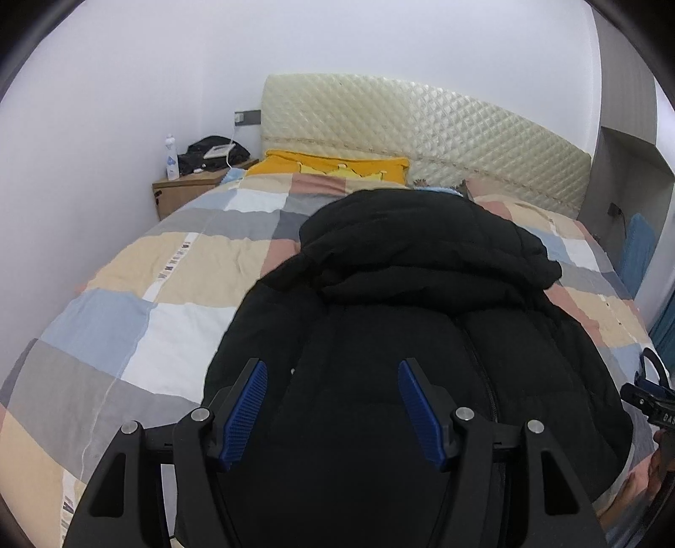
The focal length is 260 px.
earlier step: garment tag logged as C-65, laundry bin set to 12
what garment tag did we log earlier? The garment tag was logged as C-65.
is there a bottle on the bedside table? Yes, a clear one.
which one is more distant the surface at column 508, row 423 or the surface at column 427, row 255 The surface at column 427, row 255 sits farther back.
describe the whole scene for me A bedroom with a bed covered in a multicolored checked bedspread, with a big black puffy garment spread across it. Behind it are a quilted cream headboard, a yellow pillow and a wooden bedside table with a bottle and some dark items on top. Two black gripper jaws with blue pads reach in from the bottom, and part of another black device and a hand show at the right edge.
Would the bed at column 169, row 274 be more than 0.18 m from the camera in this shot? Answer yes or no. Yes
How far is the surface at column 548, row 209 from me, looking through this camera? Roughly 0.949 m.
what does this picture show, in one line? A gripper's view of a black padded garment laid out on a bed with a checked cover.
